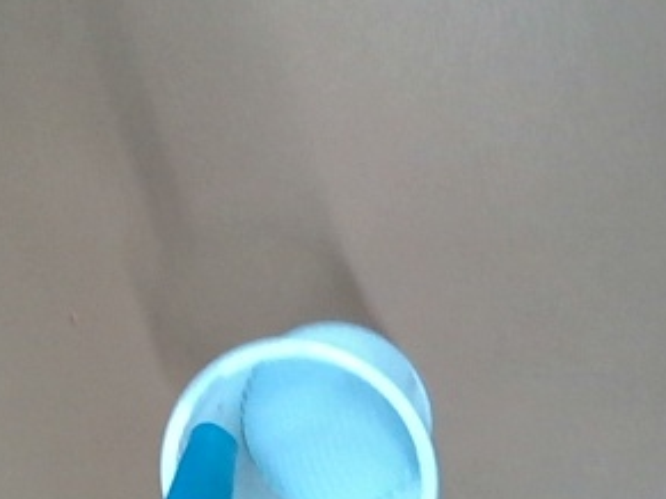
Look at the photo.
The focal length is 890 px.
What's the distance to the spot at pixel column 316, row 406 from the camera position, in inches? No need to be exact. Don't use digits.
fifteen inches
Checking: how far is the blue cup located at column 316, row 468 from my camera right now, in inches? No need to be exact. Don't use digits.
fifteen inches
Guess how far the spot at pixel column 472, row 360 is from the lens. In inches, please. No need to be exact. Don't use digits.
fifteen inches
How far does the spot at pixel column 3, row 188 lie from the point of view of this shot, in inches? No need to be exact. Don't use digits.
fifteen inches
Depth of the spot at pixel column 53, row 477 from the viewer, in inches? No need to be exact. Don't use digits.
fifteen inches
